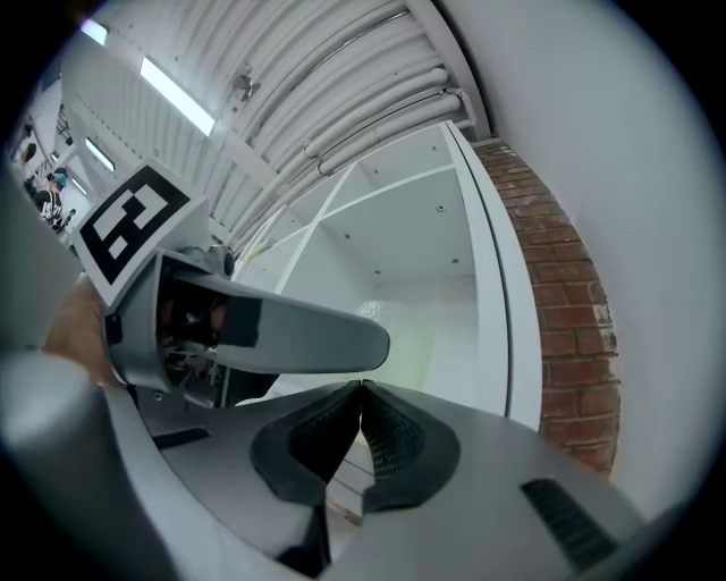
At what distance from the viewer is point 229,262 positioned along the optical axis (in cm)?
11.2

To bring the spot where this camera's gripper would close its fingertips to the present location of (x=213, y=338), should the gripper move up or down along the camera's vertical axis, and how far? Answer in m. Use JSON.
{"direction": "up", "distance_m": 0.033}

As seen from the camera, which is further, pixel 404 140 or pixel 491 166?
pixel 491 166

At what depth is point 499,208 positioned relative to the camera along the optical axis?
0.368 ft

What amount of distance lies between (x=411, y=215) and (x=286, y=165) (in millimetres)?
1841

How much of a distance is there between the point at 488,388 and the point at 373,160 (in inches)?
22.38

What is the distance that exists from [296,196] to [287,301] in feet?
5.270

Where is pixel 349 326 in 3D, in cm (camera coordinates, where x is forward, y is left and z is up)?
(7.6, 0.6, -1.6)

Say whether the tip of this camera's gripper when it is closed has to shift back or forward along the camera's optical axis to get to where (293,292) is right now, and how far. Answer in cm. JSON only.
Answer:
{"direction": "forward", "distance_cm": 16.0}

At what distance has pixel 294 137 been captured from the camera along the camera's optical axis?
3.815 feet

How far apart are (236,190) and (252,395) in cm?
270.3

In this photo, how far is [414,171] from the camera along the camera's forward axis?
0.430 meters

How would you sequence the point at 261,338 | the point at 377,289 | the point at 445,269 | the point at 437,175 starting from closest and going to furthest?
1. the point at 261,338
2. the point at 437,175
3. the point at 445,269
4. the point at 377,289

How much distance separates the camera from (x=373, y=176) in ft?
1.561

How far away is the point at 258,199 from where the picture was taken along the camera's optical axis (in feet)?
4.640

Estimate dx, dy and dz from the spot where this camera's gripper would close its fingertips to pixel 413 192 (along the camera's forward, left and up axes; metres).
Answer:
(0.112, -0.078, 0.194)

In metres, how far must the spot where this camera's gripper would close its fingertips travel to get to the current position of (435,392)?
0.251

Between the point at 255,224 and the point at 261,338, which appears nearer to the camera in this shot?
the point at 261,338

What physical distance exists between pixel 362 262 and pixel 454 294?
21.8 cm

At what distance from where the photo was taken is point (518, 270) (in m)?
0.085

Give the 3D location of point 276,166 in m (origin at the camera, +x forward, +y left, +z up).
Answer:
(1.435, 0.906, 1.302)

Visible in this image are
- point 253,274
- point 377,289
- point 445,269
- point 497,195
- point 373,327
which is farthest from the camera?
point 253,274

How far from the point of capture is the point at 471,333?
0.287m

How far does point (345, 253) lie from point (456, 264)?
9.30 inches

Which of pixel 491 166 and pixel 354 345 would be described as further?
pixel 491 166

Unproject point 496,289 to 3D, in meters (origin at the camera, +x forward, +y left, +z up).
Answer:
(0.088, -0.080, 0.001)

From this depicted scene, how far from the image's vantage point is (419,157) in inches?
15.36
